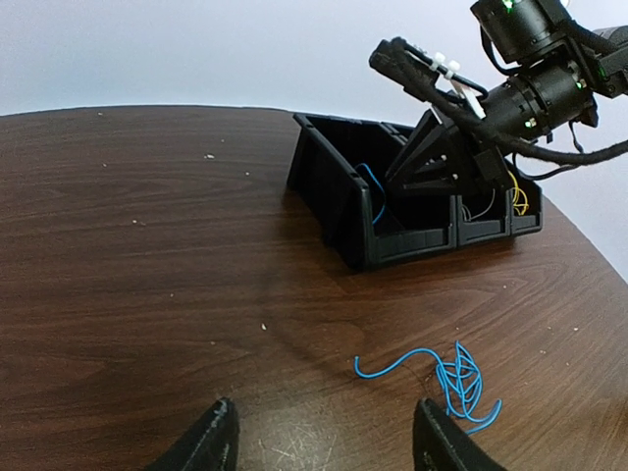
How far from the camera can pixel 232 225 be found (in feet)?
0.965

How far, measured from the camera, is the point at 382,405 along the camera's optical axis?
0.204 metres

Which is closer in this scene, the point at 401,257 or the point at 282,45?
the point at 401,257

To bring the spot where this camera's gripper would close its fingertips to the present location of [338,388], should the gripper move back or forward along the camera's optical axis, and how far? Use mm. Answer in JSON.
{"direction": "forward", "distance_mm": 114}

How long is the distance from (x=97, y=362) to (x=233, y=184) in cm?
22.8

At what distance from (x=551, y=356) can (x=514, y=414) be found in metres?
0.107

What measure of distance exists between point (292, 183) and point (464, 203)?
9.31 inches

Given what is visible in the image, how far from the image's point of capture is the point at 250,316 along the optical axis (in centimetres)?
23.0

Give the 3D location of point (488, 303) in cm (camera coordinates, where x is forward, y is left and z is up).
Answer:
(31.6, -17.5, -6.1)

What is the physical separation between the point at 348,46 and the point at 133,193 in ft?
1.513

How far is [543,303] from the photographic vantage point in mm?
345

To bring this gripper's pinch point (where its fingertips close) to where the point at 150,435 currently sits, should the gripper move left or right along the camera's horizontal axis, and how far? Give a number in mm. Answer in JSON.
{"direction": "left", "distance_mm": 98}

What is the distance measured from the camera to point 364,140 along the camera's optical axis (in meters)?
0.391

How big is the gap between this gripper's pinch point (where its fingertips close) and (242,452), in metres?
0.103

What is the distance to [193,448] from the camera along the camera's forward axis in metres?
0.063

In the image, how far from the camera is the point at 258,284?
0.835 ft

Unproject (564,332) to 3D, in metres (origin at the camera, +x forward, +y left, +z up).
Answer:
(0.317, -0.294, -0.105)

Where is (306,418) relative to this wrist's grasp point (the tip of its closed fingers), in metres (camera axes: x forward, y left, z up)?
(0.092, 0.011, -0.054)

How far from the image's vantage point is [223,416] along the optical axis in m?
0.080

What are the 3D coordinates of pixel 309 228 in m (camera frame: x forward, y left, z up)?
(0.323, 0.013, 0.017)

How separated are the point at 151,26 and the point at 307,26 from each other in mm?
258

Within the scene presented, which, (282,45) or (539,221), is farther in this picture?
(282,45)

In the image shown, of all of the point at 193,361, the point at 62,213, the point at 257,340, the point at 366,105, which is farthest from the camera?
the point at 366,105

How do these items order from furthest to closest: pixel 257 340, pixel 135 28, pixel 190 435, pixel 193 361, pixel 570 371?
1. pixel 135 28
2. pixel 570 371
3. pixel 257 340
4. pixel 193 361
5. pixel 190 435

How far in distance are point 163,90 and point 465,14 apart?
62.0cm

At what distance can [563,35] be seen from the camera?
0.558ft

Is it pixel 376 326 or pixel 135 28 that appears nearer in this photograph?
pixel 376 326
